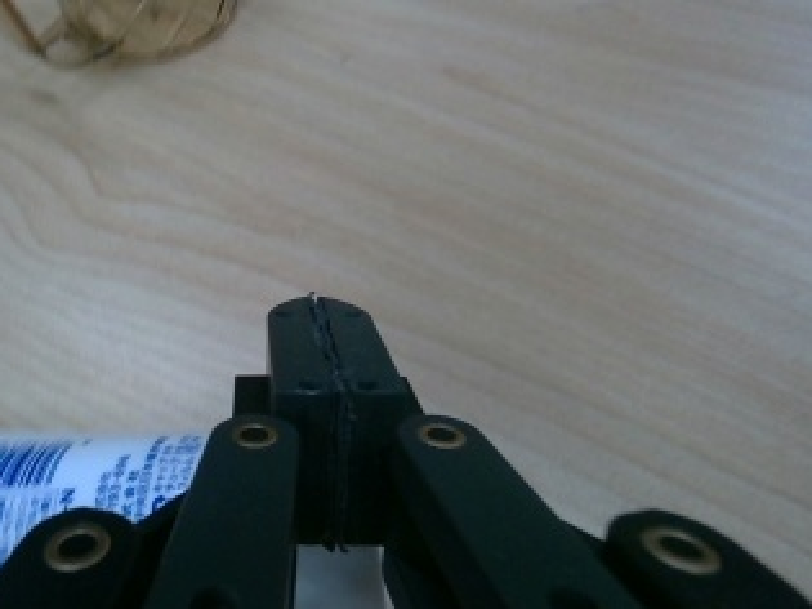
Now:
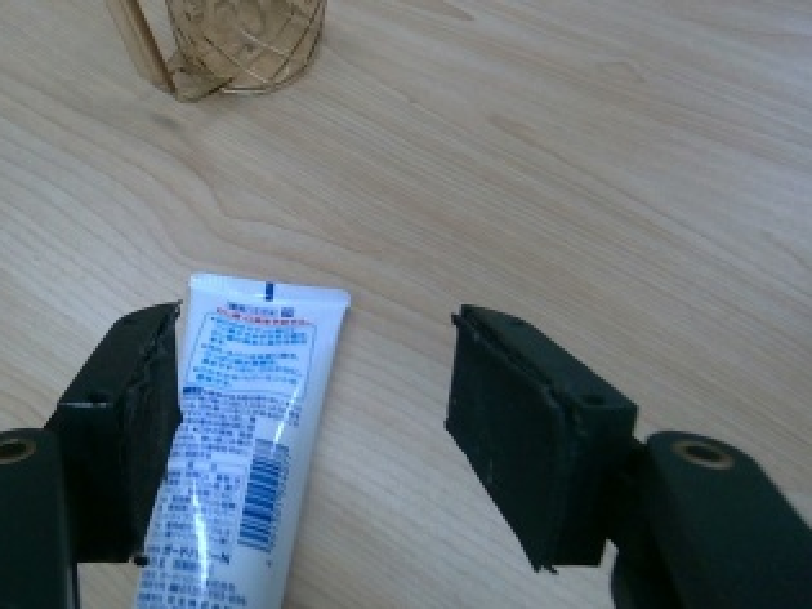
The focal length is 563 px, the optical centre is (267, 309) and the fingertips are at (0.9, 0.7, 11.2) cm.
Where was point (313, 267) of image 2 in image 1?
[205, 253]
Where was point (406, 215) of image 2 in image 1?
[332, 185]
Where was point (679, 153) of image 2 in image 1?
[694, 96]
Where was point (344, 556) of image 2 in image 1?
out of view
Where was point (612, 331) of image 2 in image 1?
[622, 321]
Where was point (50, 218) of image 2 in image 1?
out of view
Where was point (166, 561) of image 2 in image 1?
out of view
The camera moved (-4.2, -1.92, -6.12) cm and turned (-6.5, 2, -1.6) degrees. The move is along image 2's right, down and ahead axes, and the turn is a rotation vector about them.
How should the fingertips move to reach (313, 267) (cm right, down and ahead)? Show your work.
Same point in image 1: (205, 253)
Lens distortion: small
With the camera's turn undone = (205, 253) rotated by (6.5, -2, 1.6) degrees = (186, 185)
Disparity in x = 186 - 313 = -127 px
Pixels from centre = 186 - 267 = -81 px
Depth = (focal length * move right - pixels from centre * move ahead) / disparity = (563 * (-4.2) - (-81) * (-6.12)) / (-127) = (-2364.6 - 495.72) / (-127) = -2860.32 / (-127) = 22.5 cm
Right of the camera = (x - centre x) * depth / focal length = (313 - 267) * 22.5 / 563 = 1.8 cm
Down from the camera = (y - centre y) * depth / focal length = (267 - 309) * 22.5 / 563 = -1.7 cm
From the fingertips = (right, down, depth) - fingertips = (1.8, -1.7, 22.5) - (0.9, 0.7, 11.2) = (0.9, -2.4, 11.3) cm
If I closed now, would that point be between the fingertips? no
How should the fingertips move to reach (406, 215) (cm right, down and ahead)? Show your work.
Same point in image 1: (332, 185)
Lens distortion: small
With the camera's turn undone = (332, 185) rotated by (6.5, -2, 1.6) degrees = (318, 118)
Disparity in y = 118 - 215 = -97 px
Pixels from centre = 118 - 309 = -191 px
Depth = (focal length * move down - pixels from centre * move ahead) / disparity = (563 * (-1.92) - (-191) * (-6.12)) / (-97) = (-1080.96 - 1168.92) / (-97) = -2249.88 / (-97) = 23.2 cm
Right of the camera = (x - centre x) * depth / focal length = (406 - 267) * 23.2 / 563 = 5.7 cm
Down from the camera = (y - centre y) * depth / focal length = (215 - 309) * 23.2 / 563 = -3.9 cm
From the fingertips = (right, down, depth) - fingertips = (5.7, -3.9, 23.2) - (0.9, 0.7, 11.2) = (4.8, -4.6, 12.0) cm
If I closed now, would that point be between the fingertips? no
